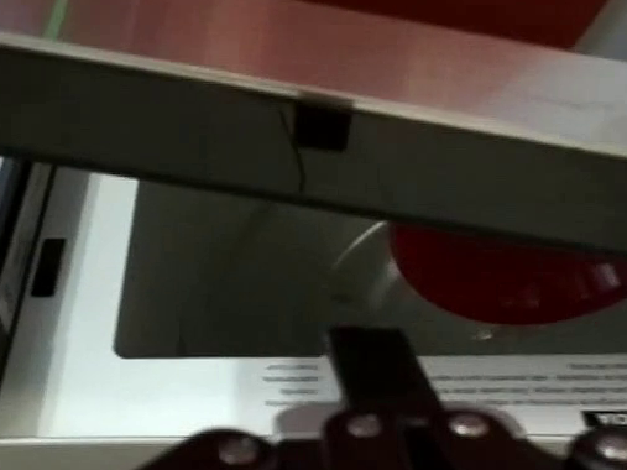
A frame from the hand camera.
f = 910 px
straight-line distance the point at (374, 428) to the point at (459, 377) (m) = 0.166
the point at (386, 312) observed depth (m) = 0.554
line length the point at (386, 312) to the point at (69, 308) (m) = 0.279
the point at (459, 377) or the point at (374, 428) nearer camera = point at (374, 428)
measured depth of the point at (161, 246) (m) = 0.374
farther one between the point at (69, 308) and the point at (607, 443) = point at (69, 308)
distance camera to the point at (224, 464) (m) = 0.115
